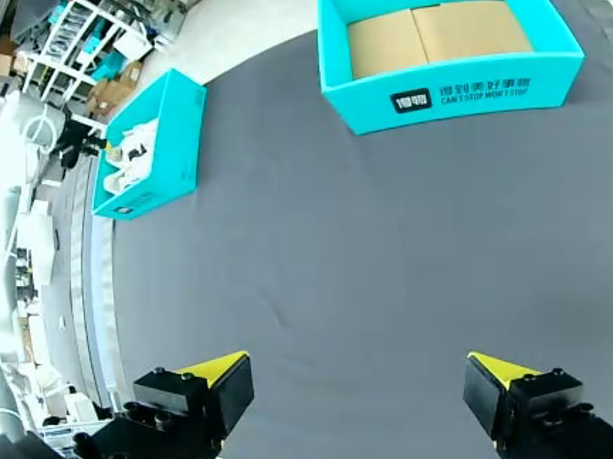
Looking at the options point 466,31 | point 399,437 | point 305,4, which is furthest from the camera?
point 305,4

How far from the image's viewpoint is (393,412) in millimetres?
397

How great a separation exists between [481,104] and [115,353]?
1239 mm

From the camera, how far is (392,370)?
411 mm

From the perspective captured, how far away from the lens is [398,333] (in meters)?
0.42

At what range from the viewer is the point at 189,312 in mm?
639

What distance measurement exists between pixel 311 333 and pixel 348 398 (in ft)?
0.42

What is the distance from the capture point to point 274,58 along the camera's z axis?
2.062ft

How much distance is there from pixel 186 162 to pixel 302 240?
1.184ft

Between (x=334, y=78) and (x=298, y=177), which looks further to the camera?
(x=298, y=177)

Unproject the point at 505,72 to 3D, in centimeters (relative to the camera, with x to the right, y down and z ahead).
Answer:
(25.0, -21.8, 29.0)

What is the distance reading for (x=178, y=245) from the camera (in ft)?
2.24

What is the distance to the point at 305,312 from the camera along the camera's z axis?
1.622ft

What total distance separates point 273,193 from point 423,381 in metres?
0.42

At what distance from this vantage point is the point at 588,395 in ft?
0.80

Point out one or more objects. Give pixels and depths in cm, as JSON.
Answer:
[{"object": "shoes", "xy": [146, 142], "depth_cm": 71.1}]

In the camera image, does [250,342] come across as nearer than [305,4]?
Yes

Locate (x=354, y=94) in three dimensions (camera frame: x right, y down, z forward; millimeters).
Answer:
(59, -187, 378)
